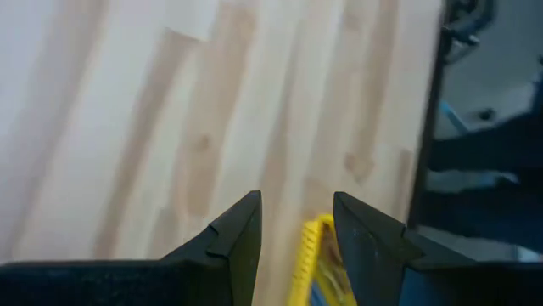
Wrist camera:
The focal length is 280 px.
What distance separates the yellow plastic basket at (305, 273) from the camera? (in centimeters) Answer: 24.4 cm or so.
